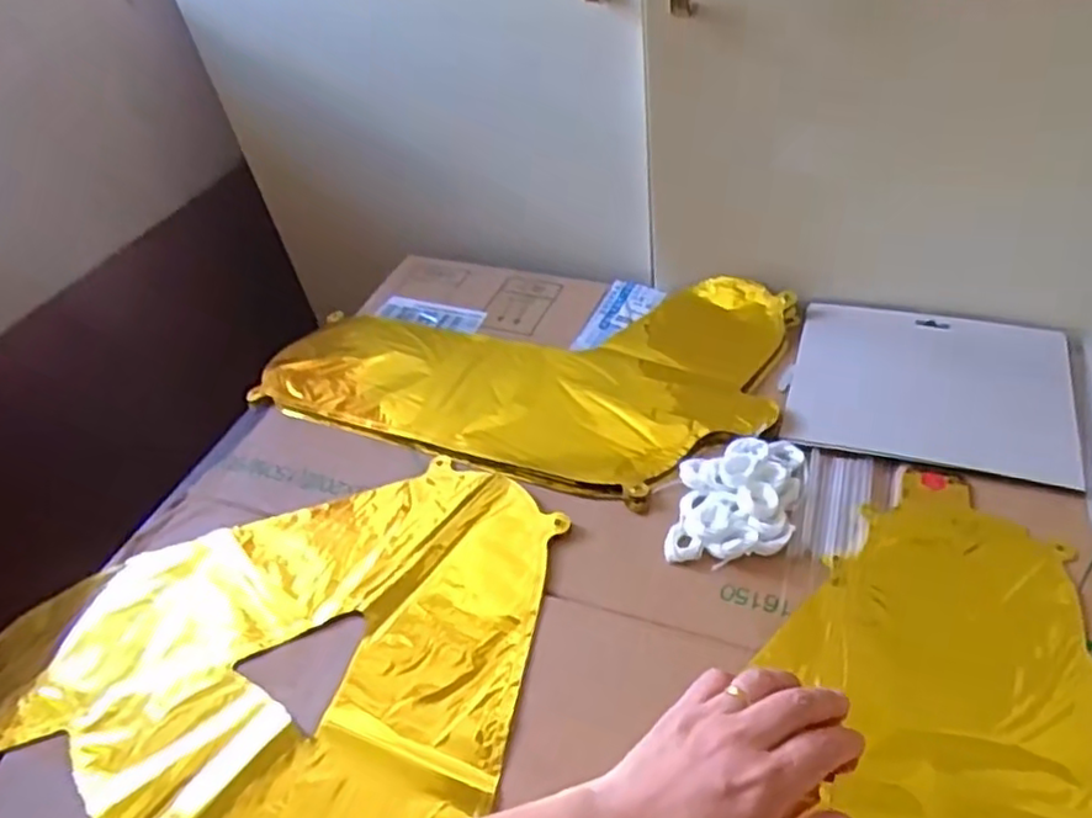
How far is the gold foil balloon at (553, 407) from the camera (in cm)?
62.3
